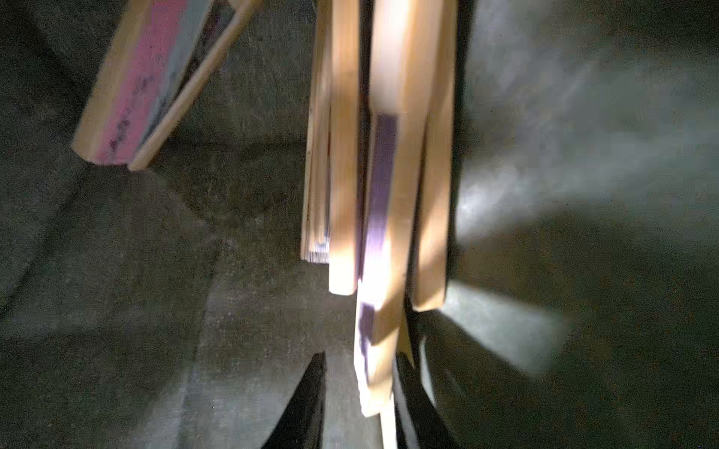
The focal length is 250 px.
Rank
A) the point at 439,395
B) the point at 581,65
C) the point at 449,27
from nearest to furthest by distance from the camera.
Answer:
the point at 581,65 < the point at 449,27 < the point at 439,395

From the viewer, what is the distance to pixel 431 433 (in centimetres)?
6.1

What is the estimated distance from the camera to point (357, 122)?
0.249ft

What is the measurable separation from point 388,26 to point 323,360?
0.317ft

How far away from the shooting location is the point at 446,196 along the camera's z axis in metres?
0.075

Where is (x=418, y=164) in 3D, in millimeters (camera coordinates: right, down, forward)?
(17, -15, 70)

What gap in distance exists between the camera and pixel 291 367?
4.65 inches

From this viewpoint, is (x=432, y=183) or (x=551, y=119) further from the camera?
(x=432, y=183)

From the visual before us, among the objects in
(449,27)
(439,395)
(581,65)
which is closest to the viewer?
(581,65)

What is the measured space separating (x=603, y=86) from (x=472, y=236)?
0.133ft

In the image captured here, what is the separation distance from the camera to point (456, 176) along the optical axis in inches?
3.05

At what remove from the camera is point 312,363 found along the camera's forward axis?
0.280ft

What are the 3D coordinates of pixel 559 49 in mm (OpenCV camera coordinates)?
(35, -28, 44)

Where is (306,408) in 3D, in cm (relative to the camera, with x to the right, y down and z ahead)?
(-1.4, 4.7, 6.8)

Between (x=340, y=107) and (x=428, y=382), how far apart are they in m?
0.099

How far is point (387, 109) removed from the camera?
66 millimetres

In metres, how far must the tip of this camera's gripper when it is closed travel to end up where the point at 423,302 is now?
0.036

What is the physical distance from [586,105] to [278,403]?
135 mm

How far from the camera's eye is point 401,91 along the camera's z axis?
6.3 cm

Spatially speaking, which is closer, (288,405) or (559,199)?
(559,199)

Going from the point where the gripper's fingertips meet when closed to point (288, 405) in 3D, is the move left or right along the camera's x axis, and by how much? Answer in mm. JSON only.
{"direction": "left", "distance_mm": 19}

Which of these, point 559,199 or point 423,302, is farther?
point 423,302

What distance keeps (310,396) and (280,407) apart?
0.166ft

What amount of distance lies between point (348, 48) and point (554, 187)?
0.061 m

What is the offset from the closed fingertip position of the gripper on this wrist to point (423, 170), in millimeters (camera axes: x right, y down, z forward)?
(18, -65, -23)

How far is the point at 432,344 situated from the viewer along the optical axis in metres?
0.095
